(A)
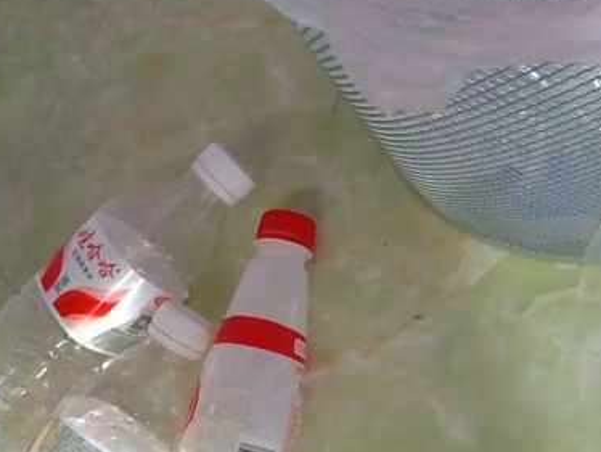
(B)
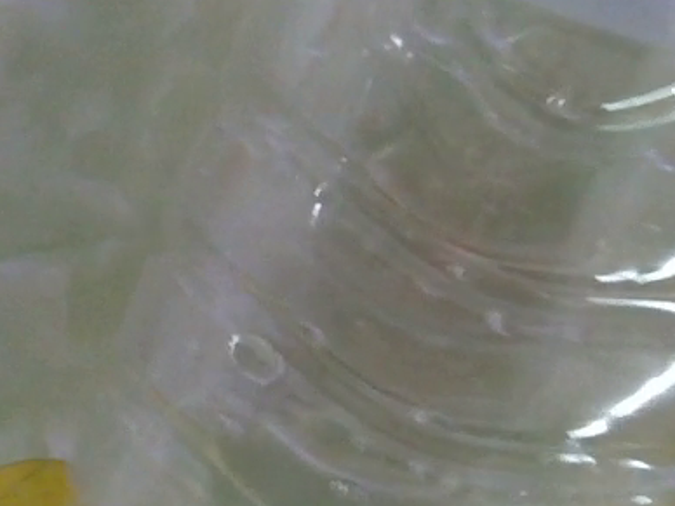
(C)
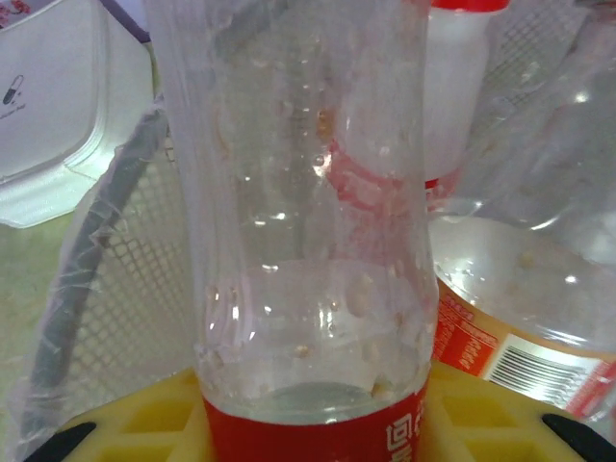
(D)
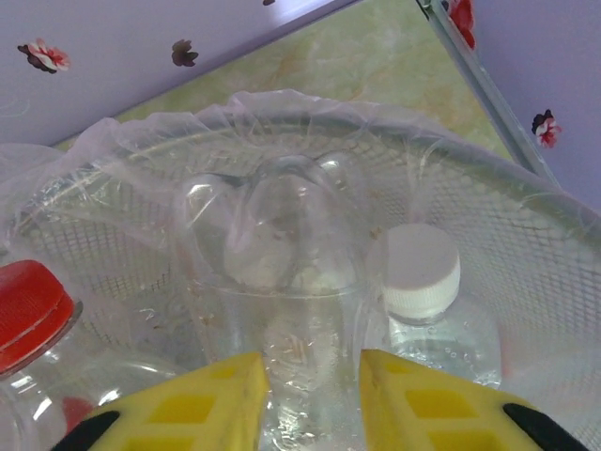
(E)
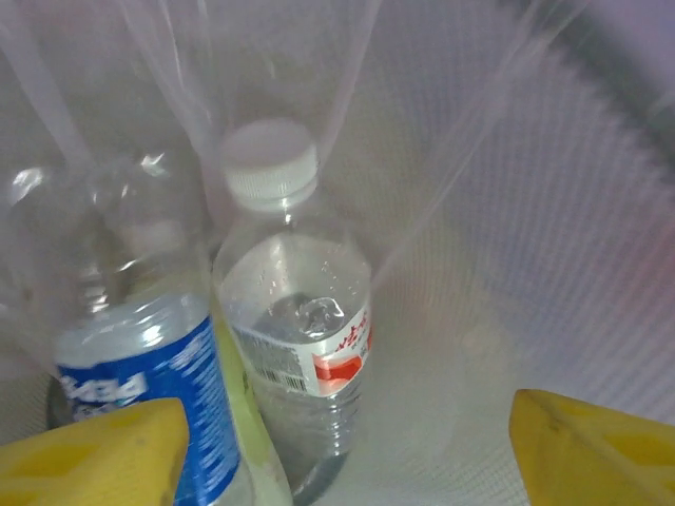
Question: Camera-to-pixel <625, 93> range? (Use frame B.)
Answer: It's roughly 109 mm from the lens.

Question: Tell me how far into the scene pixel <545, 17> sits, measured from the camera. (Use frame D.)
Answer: About 329 mm from the camera.

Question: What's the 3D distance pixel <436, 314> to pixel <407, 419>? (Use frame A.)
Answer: Just about 53 mm.

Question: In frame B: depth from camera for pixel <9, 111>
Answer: The depth is 111 mm.

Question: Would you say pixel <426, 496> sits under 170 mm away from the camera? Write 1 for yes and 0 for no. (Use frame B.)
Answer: 1

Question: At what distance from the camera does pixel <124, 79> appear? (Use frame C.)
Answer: Somewhere near 433 mm.

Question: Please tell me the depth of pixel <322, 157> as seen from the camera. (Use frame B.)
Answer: Looks like 111 mm.

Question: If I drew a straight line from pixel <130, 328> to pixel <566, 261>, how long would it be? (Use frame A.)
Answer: My estimate is 216 mm.

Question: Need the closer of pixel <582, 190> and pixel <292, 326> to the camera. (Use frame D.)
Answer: I'd say pixel <292, 326>.

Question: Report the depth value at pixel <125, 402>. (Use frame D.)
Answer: 68 mm from the camera.

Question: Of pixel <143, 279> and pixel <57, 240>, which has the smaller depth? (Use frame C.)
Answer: Pixel <143, 279> is in front.

